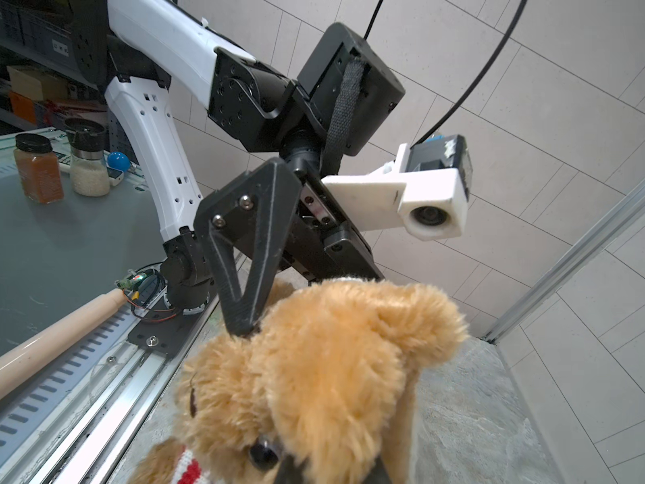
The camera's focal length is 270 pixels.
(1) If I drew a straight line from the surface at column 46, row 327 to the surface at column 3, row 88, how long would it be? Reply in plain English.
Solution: Best guess: 248.3 cm.
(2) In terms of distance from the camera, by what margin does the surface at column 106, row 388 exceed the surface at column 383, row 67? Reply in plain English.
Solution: 13.4 cm.
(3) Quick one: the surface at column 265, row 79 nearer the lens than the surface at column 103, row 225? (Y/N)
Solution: Y
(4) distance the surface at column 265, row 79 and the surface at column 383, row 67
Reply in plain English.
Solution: Approximately 9.6 cm.
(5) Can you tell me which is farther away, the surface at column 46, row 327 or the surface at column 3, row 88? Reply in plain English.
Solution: That would be the surface at column 3, row 88.
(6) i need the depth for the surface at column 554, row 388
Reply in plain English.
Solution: I'd estimate 58.4 cm.
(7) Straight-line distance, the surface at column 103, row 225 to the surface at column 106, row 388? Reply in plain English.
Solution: Just about 32.4 cm.
